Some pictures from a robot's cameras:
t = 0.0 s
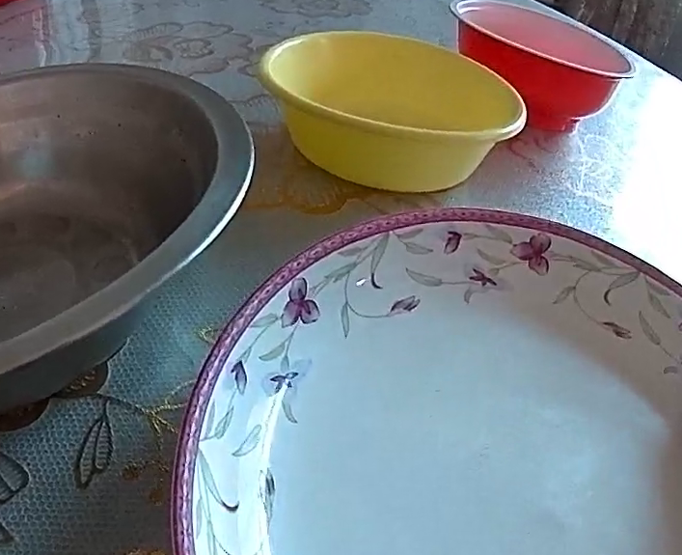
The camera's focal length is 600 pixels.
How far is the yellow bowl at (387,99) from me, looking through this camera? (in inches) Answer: 11.8
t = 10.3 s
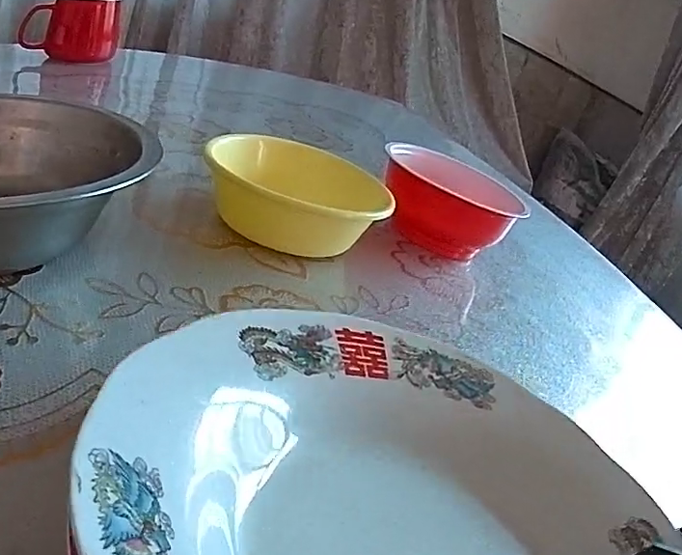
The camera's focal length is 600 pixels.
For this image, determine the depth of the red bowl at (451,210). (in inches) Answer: 15.6
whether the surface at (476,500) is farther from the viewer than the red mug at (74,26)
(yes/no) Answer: No.
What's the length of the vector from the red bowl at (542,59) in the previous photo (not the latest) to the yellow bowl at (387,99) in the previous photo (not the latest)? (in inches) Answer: 3.4
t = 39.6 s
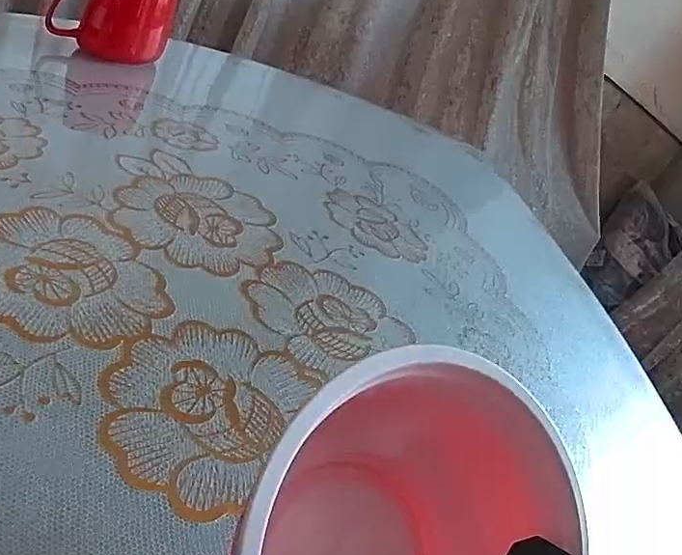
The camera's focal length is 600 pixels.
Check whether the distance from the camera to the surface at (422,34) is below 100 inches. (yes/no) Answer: Yes.
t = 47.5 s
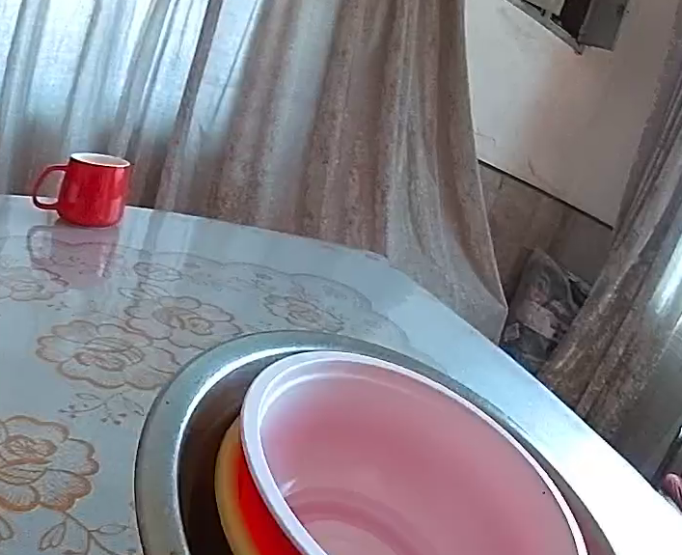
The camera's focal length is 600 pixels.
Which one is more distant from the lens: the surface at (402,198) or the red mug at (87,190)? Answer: surface at (402,198)
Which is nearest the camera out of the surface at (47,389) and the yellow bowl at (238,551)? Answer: yellow bowl at (238,551)
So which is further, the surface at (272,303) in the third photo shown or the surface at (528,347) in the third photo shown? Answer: surface at (528,347) in the third photo shown
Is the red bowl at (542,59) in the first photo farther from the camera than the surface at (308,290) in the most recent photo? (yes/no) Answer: No.
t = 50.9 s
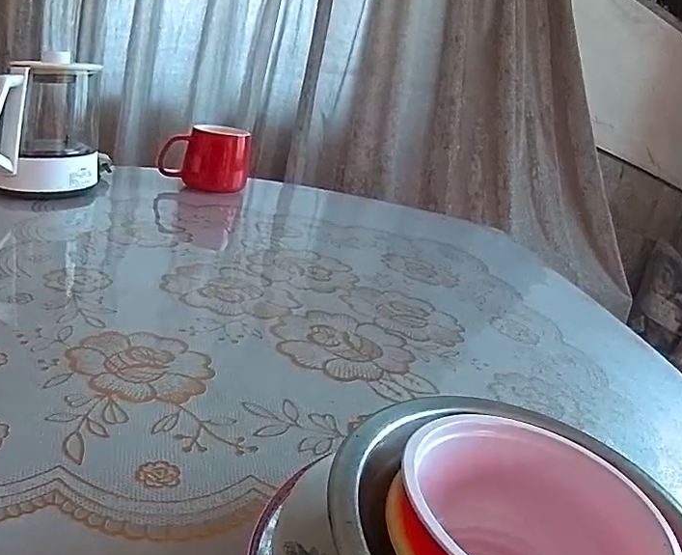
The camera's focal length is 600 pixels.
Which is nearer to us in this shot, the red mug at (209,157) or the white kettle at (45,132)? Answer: white kettle
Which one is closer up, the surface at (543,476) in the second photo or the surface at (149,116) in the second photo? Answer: surface at (543,476) in the second photo
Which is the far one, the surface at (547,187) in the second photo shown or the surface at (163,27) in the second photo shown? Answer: surface at (547,187) in the second photo shown
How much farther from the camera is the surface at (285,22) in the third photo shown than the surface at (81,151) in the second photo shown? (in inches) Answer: 52.9
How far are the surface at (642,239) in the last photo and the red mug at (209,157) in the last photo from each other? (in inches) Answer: 100.4
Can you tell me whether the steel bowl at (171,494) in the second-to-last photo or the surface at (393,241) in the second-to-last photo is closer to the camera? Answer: steel bowl at (171,494) in the second-to-last photo
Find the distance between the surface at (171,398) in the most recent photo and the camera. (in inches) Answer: 12.5
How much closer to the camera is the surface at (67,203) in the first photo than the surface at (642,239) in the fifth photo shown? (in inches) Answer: 98.2
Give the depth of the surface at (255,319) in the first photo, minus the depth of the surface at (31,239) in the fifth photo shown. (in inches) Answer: -14.1
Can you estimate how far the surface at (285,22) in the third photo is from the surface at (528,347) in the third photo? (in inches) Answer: 58.0
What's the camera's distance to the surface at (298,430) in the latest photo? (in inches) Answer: 12.6
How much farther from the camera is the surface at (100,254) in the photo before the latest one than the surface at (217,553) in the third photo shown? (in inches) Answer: 16.9
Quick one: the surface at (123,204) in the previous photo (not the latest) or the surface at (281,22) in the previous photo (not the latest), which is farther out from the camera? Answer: surface at (281,22) in the previous photo (not the latest)
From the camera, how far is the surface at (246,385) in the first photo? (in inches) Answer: 5.7
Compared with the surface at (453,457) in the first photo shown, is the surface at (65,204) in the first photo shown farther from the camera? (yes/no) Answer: Yes.
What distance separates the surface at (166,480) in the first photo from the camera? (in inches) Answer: 5.6
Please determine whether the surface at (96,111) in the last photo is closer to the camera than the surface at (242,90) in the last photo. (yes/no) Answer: Yes.
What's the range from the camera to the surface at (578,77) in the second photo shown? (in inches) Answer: 105.7
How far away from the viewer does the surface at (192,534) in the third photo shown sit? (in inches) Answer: 7.9
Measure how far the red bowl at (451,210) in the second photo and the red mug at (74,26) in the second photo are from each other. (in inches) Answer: 20.1
